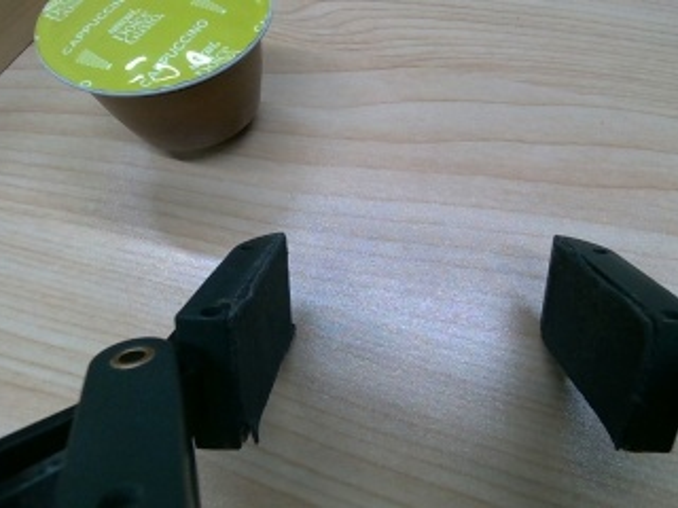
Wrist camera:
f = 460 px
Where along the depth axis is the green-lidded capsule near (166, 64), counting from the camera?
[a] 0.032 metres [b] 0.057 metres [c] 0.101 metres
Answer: [c] 0.101 metres
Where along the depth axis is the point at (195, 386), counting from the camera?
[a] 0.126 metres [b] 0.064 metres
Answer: [b] 0.064 metres
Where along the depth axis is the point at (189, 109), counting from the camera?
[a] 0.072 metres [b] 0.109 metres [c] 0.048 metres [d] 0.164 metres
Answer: [b] 0.109 metres
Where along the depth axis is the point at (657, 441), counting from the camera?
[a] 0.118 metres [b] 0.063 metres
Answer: [b] 0.063 metres
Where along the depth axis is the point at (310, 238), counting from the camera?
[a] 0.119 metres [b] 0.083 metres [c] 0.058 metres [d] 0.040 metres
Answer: [a] 0.119 metres
